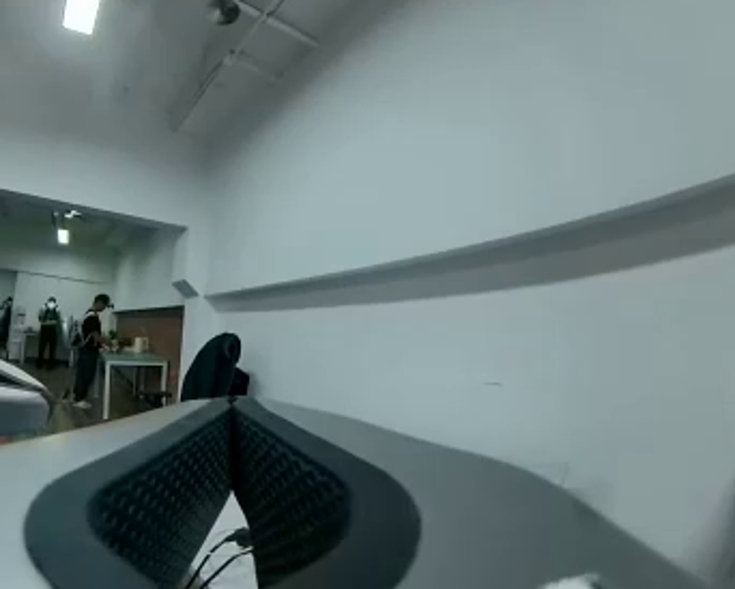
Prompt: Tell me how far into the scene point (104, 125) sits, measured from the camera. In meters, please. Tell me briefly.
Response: 1.98 meters.

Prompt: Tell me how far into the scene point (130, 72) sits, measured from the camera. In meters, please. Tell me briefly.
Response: 1.81 meters.

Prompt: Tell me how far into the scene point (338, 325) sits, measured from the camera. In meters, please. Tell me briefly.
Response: 1.87 meters.

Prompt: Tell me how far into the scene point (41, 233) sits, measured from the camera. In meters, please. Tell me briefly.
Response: 3.71 meters.

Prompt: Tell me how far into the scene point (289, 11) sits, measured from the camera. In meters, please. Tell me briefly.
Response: 1.59 meters.

